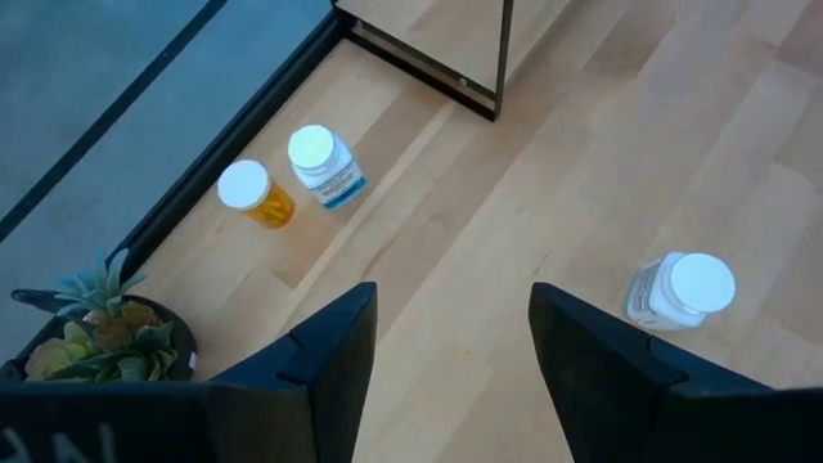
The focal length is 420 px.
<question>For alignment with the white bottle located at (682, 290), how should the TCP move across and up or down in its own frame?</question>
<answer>Right 16.4 centimetres and down 7.0 centimetres</answer>
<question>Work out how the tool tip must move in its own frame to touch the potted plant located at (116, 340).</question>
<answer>Left 22.3 centimetres, down 11.4 centimetres and forward 15.3 centimetres</answer>
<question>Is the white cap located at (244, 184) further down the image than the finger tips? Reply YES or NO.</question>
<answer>NO</answer>
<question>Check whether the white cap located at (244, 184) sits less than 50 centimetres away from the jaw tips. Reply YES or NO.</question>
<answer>YES</answer>
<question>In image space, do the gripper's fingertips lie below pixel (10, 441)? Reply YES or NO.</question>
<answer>NO</answer>
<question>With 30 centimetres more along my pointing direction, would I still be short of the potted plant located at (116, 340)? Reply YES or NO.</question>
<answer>NO</answer>
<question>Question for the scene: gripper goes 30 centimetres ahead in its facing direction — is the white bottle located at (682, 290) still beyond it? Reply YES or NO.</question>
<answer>NO</answer>
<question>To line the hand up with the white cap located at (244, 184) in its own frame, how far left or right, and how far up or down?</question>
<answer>Left 15.5 centimetres and down 2.4 centimetres</answer>
